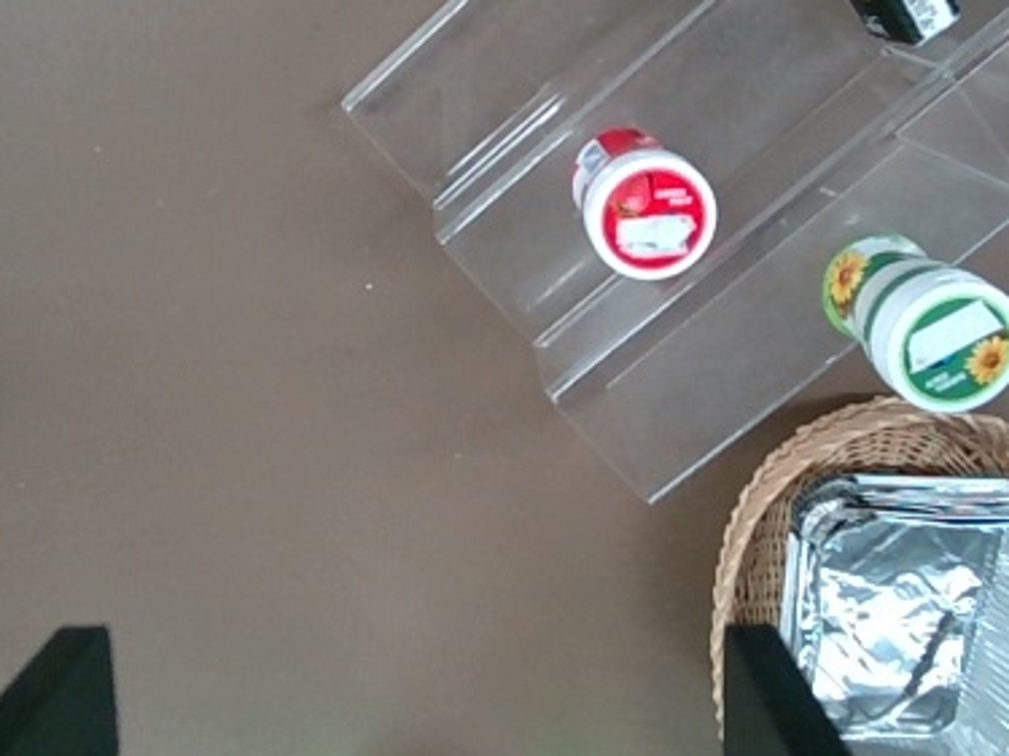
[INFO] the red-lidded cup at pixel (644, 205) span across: 4.7 centimeters
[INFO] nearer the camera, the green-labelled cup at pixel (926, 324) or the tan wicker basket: the green-labelled cup
